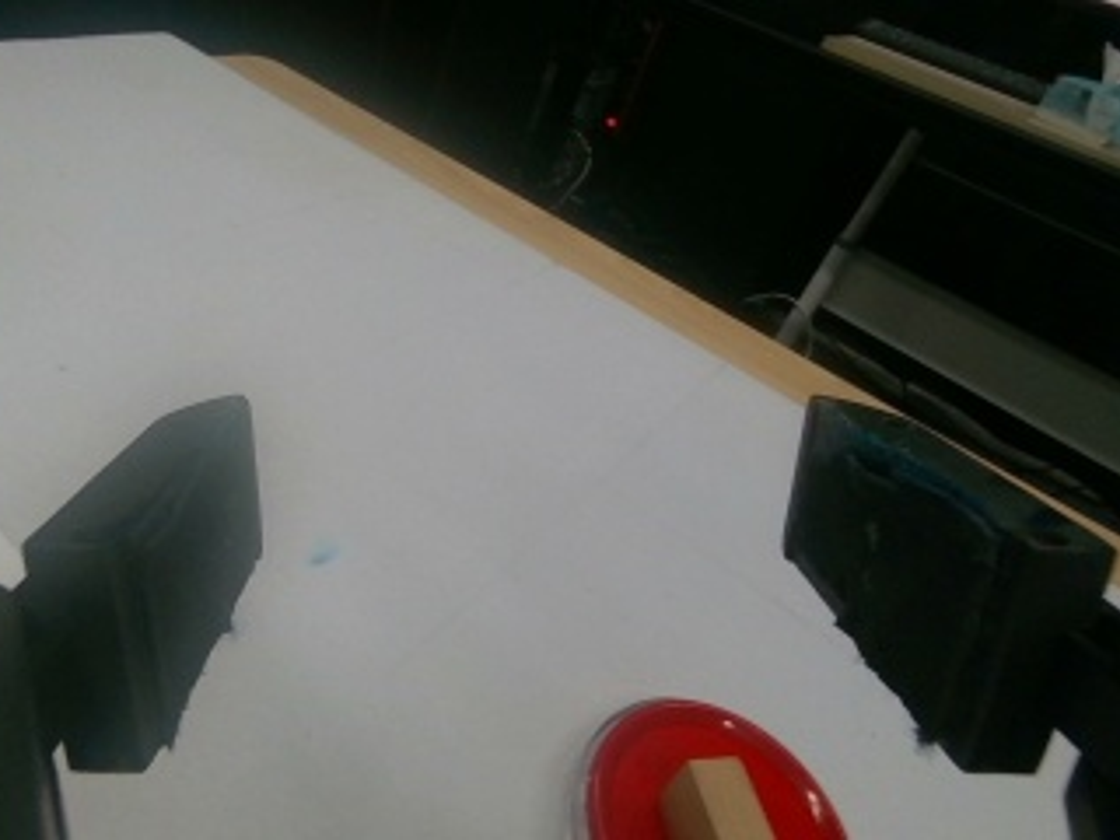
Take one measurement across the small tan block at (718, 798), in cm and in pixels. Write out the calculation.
Real span ≈ 2.4 cm
Endpoints: (663, 798), (757, 798)
Span in the image = 757 − 663 = 94 px
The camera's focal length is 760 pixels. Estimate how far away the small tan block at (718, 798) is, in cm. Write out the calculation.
Distance = focal length × real span / span in the image = 760 × 2.4 / 94 = 19.4 cm
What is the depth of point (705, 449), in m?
0.36
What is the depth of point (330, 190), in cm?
46.9
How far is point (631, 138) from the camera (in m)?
1.81
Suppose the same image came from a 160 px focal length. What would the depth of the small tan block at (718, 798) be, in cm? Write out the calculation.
Distance = focal length × real span / span in the image = 160 × 2.4 / 94 = 4.1 cm
